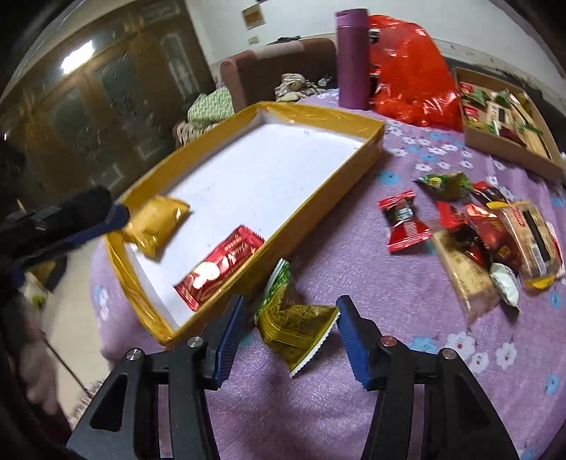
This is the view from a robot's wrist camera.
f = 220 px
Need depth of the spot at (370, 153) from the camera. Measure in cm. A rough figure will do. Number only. 20
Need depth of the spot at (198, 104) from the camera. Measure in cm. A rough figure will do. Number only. 149
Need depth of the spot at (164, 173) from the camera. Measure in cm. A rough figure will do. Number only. 26
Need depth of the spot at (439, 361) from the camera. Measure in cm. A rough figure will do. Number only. 6
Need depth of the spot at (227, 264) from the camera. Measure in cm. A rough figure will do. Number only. 17
